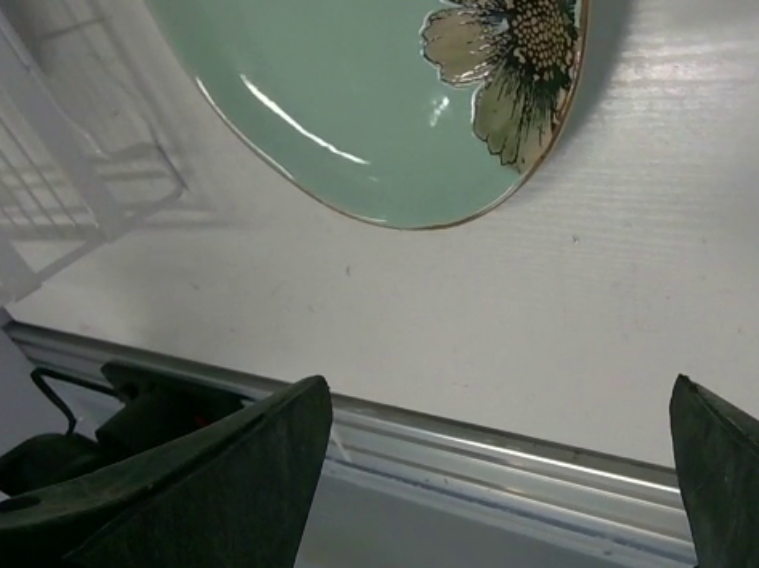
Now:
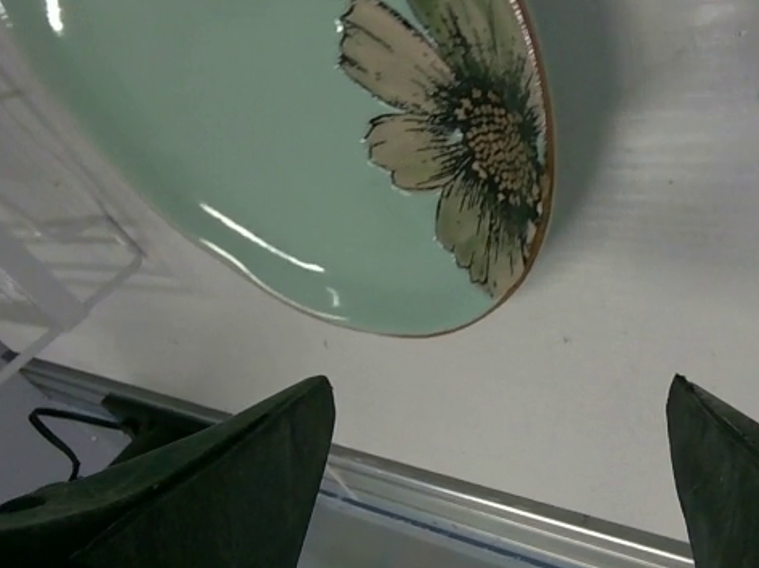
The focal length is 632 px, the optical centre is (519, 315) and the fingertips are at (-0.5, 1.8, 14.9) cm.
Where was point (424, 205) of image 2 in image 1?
[467, 96]
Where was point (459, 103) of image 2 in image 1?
out of view
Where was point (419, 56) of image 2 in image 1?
out of view
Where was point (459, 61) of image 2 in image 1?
out of view
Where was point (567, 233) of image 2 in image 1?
[587, 120]
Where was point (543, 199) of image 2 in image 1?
[574, 63]
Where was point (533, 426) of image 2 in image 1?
[536, 342]
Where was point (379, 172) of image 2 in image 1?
[430, 67]
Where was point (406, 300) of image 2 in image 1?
[439, 193]
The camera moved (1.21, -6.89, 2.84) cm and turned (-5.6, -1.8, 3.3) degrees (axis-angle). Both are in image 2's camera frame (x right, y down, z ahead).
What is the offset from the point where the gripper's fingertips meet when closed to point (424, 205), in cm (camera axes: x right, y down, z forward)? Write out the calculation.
In image 1: (467, 96)
Lens distortion: small
Without the rotation = (467, 96) rotated by (5.6, 1.8, -3.3) degrees = (470, 28)
Disparity in y = 28 - 205 = -177 px
Pixels from centre = 28 - 315 = -287 px
Depth = (focal length * move down - pixels from centre * move ahead) / disparity = (632 * (-6.89) - (-287) * 2.84) / (-177) = (-4354.48 - (-815.08)) / (-177) = -3539.4 / (-177) = 20.0 cm
Right of the camera = (x - centre x) * depth / focal length = (424 - 519) * 20.0 / 632 = -3.0 cm
Down from the camera = (y - centre y) * depth / focal length = (205 - 315) * 20.0 / 632 = -3.5 cm
From the fingertips = (right, down, depth) - fingertips = (-3.0, -3.5, 20.0) - (-0.5, 1.8, 14.9) = (-2.5, -5.3, 5.1) cm
Between the fingers? no
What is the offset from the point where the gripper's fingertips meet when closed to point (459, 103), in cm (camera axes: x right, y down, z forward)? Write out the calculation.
In image 1: out of view, so can't triangulate
Estimated depth ≈ 16.5 cm
Right of the camera = (x - centre x) * depth / focal length = (459 - 519) * 16.5 / 632 = -1.6 cm
Down from the camera = (y - centre y) * depth / focal length = (103 - 315) * 16.5 / 632 = -5.5 cm
From the fingertips = (right, down, depth) - fingertips = (-1.6, -5.5, 16.5) - (-0.5, 1.8, 14.9) = (-1.1, -7.3, 1.6) cm
Between the fingers? no
